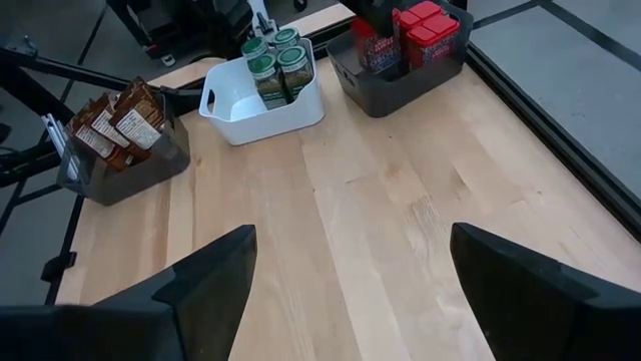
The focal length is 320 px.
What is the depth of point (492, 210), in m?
0.377
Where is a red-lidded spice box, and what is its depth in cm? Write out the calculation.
Pixel: (377, 48)
Edges: (356, 47), (393, 38)
Span in the image = √((393 − 356)² + (47 − 38)²) = 38 px
Actual span ≈ 5.6 cm
Depth = focal length × actual span ÷ span in the image = 320 × 5.6 ÷ 38 = 47.2 cm
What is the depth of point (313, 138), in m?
0.524
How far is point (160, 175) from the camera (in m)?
0.554
